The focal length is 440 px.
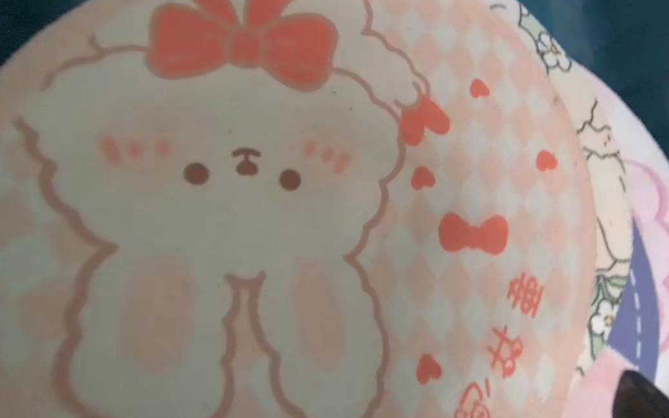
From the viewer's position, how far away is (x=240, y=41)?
123mm

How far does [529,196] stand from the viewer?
0.456ft

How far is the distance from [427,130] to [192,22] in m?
0.074

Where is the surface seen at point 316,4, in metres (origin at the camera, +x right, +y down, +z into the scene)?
(-0.005, -0.061, 0.133)

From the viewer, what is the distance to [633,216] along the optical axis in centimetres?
15.4

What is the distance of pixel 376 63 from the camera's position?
136 mm

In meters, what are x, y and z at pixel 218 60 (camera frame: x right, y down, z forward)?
(-0.030, -0.038, 0.119)

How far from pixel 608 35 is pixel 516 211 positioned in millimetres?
108

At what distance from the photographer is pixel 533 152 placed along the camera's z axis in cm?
14.2

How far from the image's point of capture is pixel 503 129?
0.461 ft

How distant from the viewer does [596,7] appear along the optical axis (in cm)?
18.0

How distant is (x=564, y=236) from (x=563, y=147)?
0.098ft

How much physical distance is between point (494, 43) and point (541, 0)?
0.242 feet

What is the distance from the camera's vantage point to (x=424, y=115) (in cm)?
13.7

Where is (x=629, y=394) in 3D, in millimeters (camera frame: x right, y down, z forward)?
(62, 36, 88)

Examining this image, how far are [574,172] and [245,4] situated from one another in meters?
0.121

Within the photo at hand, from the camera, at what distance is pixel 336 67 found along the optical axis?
13.2 centimetres

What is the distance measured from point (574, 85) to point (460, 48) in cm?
5.3
